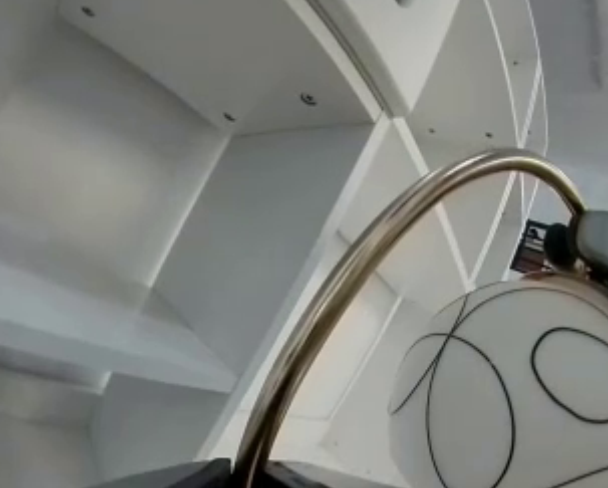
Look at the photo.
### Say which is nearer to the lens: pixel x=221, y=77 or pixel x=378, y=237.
pixel x=378, y=237

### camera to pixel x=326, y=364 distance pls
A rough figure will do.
I'd say 74cm.

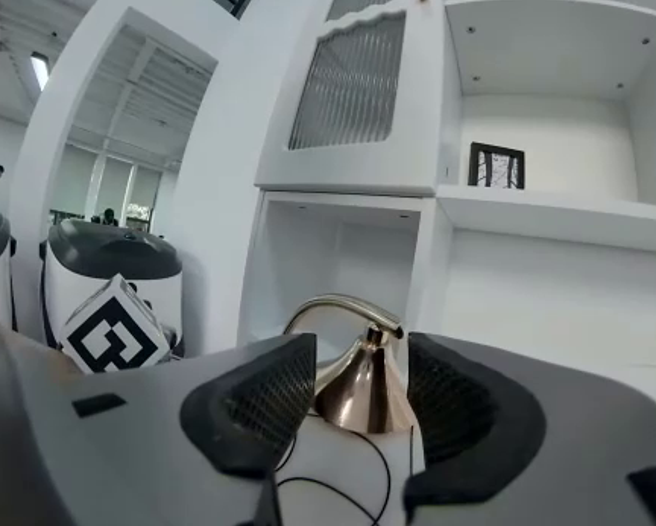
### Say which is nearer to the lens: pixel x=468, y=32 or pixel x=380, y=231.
pixel x=468, y=32

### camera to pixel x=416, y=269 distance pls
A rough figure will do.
I'd say 24cm.

